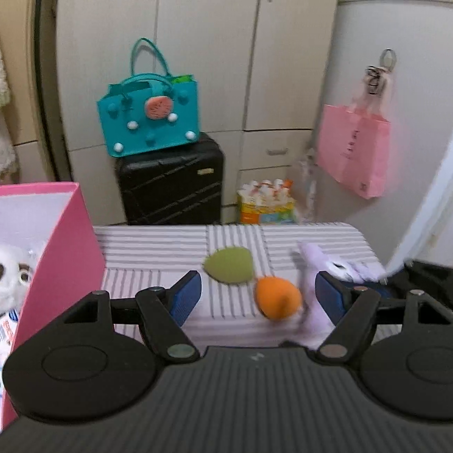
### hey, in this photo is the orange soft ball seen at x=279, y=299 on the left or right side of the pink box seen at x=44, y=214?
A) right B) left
A

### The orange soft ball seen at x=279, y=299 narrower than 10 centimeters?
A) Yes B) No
A

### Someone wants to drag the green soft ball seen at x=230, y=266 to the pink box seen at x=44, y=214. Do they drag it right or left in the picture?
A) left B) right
A

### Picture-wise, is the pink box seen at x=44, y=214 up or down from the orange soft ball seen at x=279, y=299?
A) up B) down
A

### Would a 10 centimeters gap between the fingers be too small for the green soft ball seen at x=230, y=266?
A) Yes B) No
B

